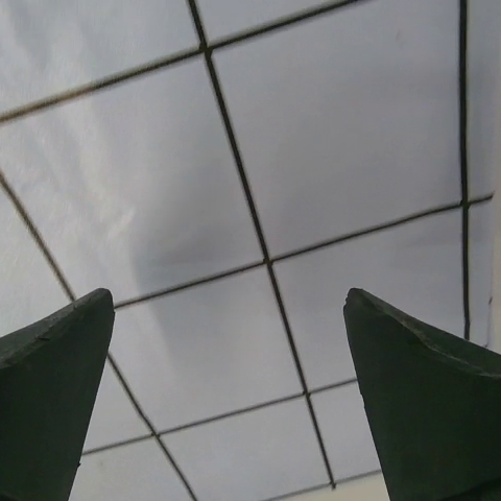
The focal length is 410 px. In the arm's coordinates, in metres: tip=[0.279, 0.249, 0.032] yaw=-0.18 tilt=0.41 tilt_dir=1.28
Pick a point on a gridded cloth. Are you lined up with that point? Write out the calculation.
Gridded cloth: at (228, 164)
Spot straight below the gripper: (225, 265)
Offset right in the image ≈ 0.001 m
Offset up in the image ≈ 0.043 m
Image right, in the arm's axes = (cos(yaw), sin(yaw)) = (cos(-0.18), sin(-0.18)) = (0.984, -0.179)
Image up, in the arm's axes = (-sin(yaw), cos(yaw)) = (0.179, 0.984)
Move = offset right * image right + offset up * image up = 0.001 * (0.984, -0.179) + 0.043 * (0.179, 0.984) = (0.009, 0.042) m
New position = tip + move = (0.279, 0.249) + (0.009, 0.042) = (0.288, 0.291) m
Distance to move = sqrt(0.009^2 + 0.042^2) = 0.043 m
Lined up (within 0.02 m)? 0.043 >= 0.02, so no
